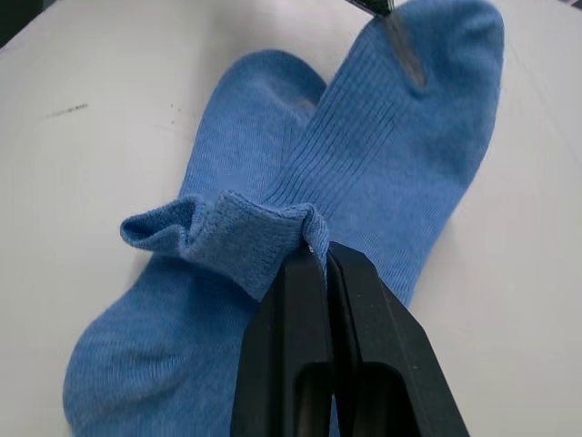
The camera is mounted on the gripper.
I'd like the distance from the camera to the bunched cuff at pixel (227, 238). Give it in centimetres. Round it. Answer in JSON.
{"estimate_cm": 9}
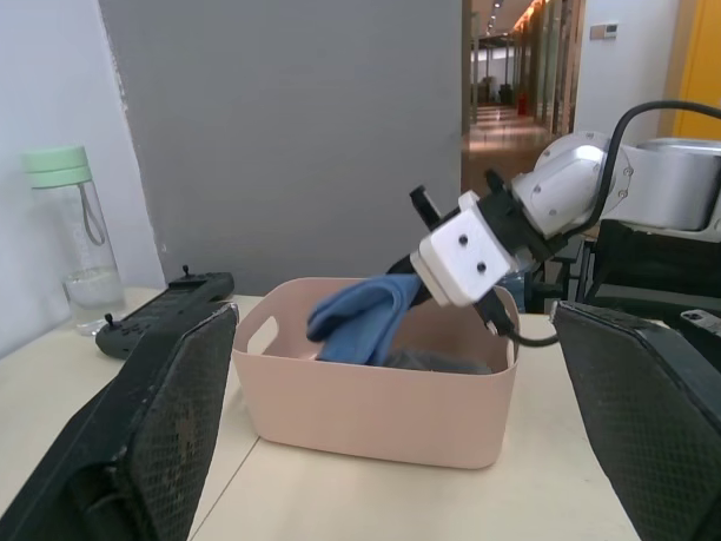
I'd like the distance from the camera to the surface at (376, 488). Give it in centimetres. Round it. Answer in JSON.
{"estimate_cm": 38}
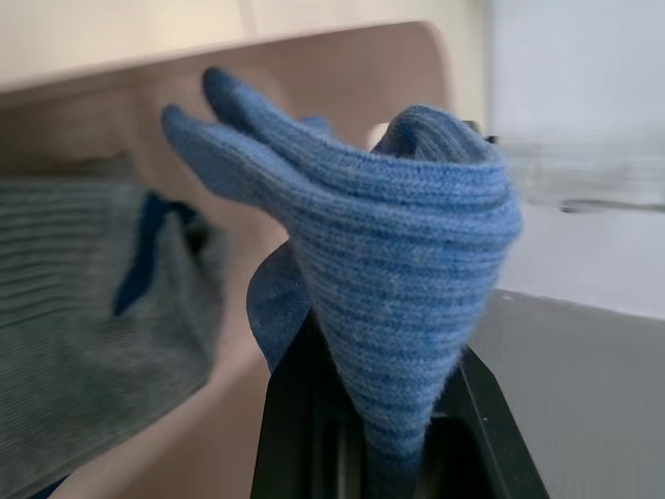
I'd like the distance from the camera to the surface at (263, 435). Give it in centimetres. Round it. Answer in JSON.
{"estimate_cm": 5}
